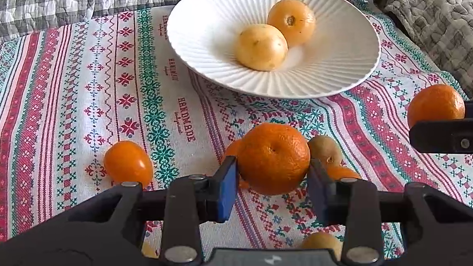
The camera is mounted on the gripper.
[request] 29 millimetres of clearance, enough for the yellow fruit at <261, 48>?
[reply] no
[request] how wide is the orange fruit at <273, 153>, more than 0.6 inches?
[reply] yes
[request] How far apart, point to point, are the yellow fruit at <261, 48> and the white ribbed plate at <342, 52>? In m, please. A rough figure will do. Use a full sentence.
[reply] From the yellow fruit at <261, 48> to the white ribbed plate at <342, 52> it is 0.09 metres.
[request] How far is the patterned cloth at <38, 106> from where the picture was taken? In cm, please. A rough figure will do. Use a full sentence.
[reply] The estimated depth of the patterned cloth at <38, 106> from the camera is 23 centimetres.
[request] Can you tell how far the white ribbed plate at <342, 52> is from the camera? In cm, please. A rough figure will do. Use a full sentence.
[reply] The white ribbed plate at <342, 52> has a depth from the camera of 31 centimetres.
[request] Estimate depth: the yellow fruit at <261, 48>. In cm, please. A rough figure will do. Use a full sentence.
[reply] The estimated depth of the yellow fruit at <261, 48> from the camera is 27 centimetres.
